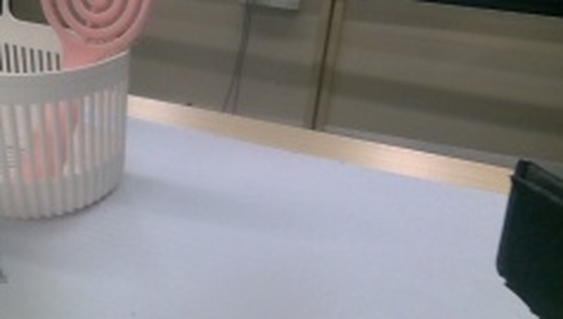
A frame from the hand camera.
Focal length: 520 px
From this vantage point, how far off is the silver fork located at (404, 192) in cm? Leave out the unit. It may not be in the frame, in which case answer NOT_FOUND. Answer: NOT_FOUND
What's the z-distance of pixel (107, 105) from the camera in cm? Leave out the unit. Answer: 30.8
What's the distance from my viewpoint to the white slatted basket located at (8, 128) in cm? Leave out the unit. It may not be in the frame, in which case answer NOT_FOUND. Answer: 27.0
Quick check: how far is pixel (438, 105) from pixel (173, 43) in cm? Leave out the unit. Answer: 79.8
